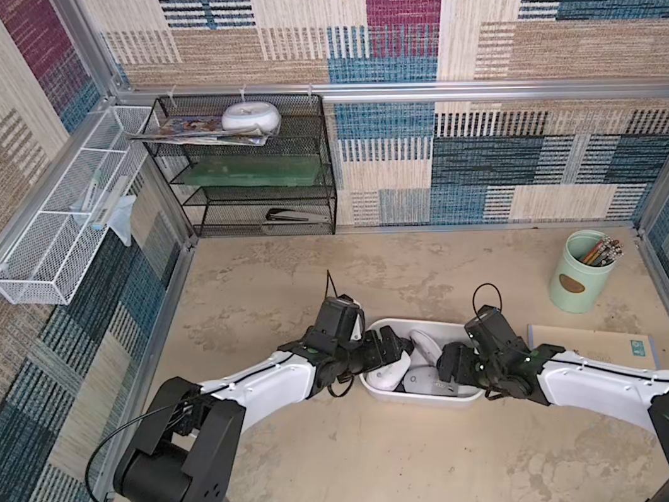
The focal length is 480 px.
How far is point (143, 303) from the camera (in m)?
1.07
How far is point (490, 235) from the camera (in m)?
1.23
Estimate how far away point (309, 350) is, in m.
0.70
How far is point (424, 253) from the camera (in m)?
1.19
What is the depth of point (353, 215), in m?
1.23
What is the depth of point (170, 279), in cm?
119.2
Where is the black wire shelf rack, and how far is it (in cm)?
(222, 196), 117.1 cm
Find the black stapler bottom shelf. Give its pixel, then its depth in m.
(292, 215), 1.112 m
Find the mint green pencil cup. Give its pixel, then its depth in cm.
(575, 286), 99.4 cm
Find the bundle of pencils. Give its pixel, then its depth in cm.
(606, 251), 94.0 cm
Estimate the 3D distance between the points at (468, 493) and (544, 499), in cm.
12.9
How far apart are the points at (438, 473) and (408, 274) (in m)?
0.46
